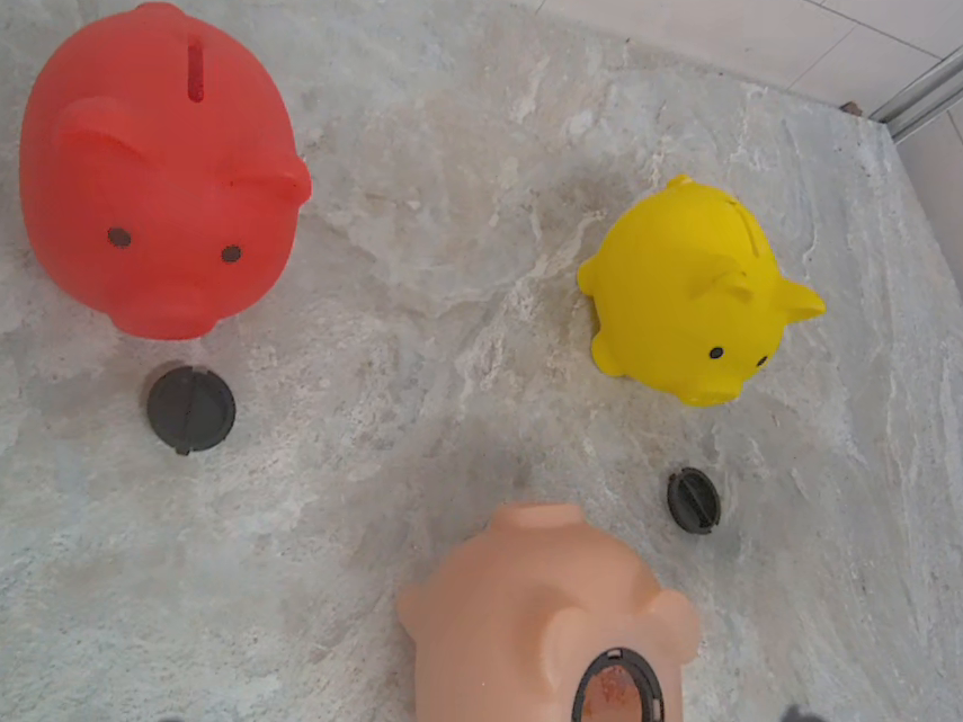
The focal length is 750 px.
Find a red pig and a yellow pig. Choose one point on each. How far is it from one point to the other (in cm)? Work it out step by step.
Red pig: pixel (160, 169), depth ≈ 25.8 cm
Yellow pig: pixel (688, 296), depth ≈ 39.2 cm
Offset in the image plane ≈ 21.8 cm
Depth offset = 39.2 − 25.8 = 13.4 cm
Straight-line distance = √(offset in the image plane² + depth offset²) = √(21.8² + 13.4²) = 25.6 cm
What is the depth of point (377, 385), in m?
0.366
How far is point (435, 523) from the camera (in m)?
0.353
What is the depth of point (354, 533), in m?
0.332
